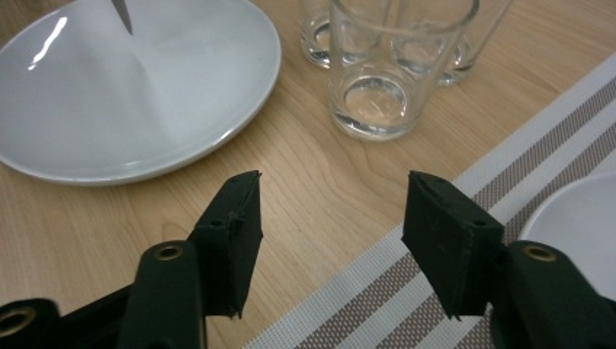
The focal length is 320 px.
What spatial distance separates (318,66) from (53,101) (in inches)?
7.61

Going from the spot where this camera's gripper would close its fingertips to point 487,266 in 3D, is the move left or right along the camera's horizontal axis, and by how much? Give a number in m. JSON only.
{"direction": "right", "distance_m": 0.032}

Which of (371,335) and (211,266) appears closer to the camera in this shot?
(211,266)

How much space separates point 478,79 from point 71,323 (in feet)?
0.904

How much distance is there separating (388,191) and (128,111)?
184 millimetres

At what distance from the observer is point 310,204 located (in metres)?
0.187

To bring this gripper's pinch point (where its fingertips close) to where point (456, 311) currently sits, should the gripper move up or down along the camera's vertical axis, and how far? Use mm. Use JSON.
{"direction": "down", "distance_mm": 27}

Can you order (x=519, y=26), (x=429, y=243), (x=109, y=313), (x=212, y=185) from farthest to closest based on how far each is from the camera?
(x=519, y=26) → (x=212, y=185) → (x=429, y=243) → (x=109, y=313)

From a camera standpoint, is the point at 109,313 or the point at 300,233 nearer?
the point at 109,313

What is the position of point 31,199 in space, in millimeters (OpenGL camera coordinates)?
(-166, -16, -189)

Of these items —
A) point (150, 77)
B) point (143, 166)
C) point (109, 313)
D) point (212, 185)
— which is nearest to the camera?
point (109, 313)

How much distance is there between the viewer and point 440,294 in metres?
0.082

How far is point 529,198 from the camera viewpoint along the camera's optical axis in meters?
0.188

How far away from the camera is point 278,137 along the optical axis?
21.4 centimetres

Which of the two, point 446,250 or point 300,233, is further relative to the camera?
point 300,233

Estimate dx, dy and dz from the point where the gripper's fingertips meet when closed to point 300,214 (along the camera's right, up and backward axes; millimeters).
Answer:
(-13, -17, -71)

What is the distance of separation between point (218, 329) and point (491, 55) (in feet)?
0.921

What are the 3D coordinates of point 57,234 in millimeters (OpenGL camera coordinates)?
(-141, -34, -177)

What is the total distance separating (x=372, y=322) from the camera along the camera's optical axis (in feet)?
0.501

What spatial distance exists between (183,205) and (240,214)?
0.404 ft

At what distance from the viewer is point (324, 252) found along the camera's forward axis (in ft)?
0.563

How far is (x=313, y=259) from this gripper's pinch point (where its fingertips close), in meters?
0.069

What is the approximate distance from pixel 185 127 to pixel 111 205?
2.56 inches

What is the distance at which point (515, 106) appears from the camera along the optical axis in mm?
228

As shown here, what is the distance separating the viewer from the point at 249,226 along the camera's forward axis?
85 millimetres

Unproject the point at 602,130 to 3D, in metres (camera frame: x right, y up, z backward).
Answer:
(0.204, 0.030, -0.216)

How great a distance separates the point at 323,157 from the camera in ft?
0.671
